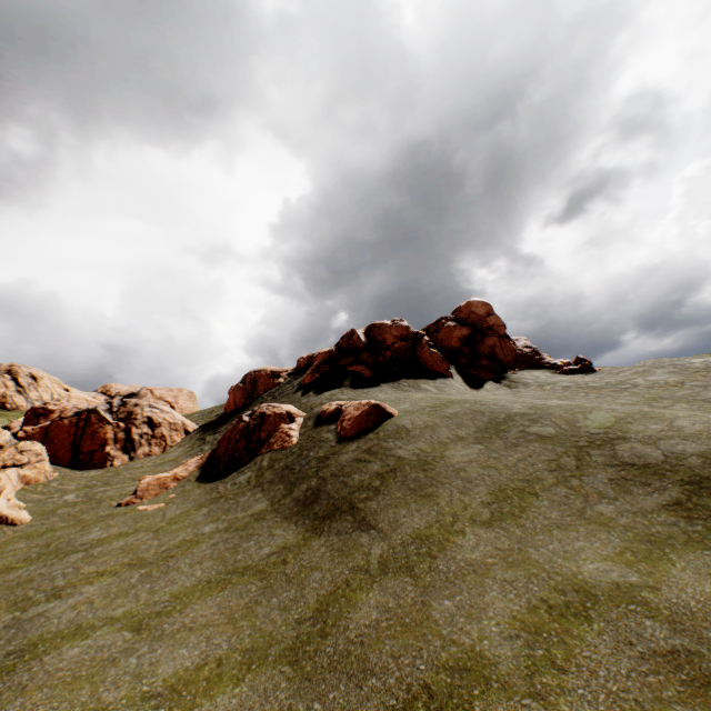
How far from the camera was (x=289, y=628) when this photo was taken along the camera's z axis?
25.7 feet

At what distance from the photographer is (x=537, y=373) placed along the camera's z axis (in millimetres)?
30922

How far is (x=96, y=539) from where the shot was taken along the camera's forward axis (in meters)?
14.1

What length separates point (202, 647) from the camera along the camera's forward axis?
25.1 ft

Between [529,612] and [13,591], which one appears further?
[13,591]

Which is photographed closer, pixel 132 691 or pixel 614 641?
pixel 614 641

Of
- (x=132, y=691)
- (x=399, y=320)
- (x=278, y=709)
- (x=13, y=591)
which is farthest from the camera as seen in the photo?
(x=399, y=320)

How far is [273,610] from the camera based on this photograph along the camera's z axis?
27.8 ft

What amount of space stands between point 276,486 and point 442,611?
31.1 ft

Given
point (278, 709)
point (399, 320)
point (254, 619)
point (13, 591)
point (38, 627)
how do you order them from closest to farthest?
1. point (278, 709)
2. point (254, 619)
3. point (38, 627)
4. point (13, 591)
5. point (399, 320)

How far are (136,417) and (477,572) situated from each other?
30009mm

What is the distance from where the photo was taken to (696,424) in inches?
501

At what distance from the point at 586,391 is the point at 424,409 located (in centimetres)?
1277

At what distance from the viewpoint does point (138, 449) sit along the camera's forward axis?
92.8ft

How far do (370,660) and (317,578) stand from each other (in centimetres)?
294

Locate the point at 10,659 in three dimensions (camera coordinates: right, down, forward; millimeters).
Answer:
(-7728, 6807, 7965)

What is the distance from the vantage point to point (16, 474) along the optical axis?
20.4m

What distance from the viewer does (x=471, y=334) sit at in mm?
34000

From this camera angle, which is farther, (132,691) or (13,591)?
(13,591)

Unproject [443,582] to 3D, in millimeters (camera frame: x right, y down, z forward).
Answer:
(1984, 5103, 7984)

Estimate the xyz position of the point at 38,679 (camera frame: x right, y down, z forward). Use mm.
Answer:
(-6451, 6587, 7230)

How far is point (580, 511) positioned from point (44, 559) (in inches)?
716

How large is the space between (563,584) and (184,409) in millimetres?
64860
